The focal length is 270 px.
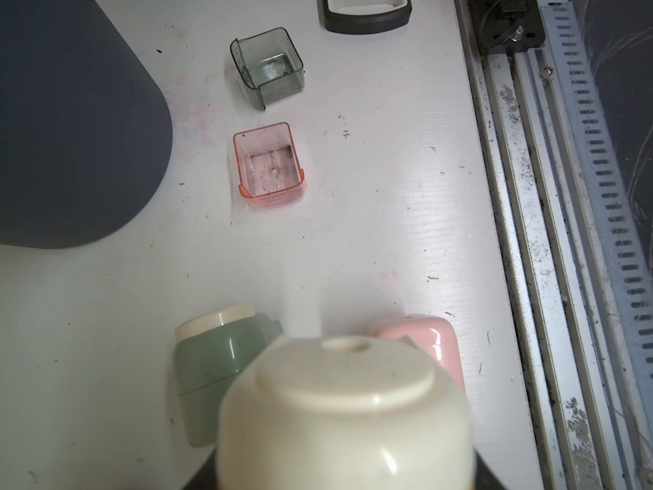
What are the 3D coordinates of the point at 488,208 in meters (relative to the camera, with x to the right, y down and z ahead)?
(0.158, -0.033, 0.253)

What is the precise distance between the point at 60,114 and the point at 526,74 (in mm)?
397

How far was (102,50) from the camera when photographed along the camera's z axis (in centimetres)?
19.3

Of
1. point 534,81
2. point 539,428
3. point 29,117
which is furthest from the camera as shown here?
point 534,81

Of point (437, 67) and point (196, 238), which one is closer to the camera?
point (196, 238)

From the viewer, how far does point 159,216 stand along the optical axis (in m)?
0.265

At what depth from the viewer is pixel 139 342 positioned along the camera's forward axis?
0.244m

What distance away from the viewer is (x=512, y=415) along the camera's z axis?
8.66 inches

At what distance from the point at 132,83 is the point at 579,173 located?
15.94 inches

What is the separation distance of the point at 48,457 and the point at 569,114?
55.1 centimetres

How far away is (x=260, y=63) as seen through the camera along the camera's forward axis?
0.286 meters

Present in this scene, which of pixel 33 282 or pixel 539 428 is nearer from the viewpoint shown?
pixel 539 428

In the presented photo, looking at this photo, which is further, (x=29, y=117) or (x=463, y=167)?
(x=463, y=167)

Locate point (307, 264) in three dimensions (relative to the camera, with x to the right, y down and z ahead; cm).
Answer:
(-1.6, 1.7, 25.0)

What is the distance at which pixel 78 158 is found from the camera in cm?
19.4

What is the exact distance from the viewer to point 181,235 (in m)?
0.260

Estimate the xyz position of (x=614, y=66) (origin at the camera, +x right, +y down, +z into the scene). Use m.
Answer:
(0.311, -0.180, 0.270)

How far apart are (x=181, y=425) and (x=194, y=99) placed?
0.281 m

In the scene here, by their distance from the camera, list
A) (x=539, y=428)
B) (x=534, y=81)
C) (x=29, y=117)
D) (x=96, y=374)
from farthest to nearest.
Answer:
(x=534, y=81) > (x=96, y=374) > (x=539, y=428) > (x=29, y=117)

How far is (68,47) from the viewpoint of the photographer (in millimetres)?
171

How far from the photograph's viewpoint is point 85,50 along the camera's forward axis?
0.181 metres

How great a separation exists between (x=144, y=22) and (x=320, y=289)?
326 millimetres

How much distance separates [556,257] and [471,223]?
0.285 ft
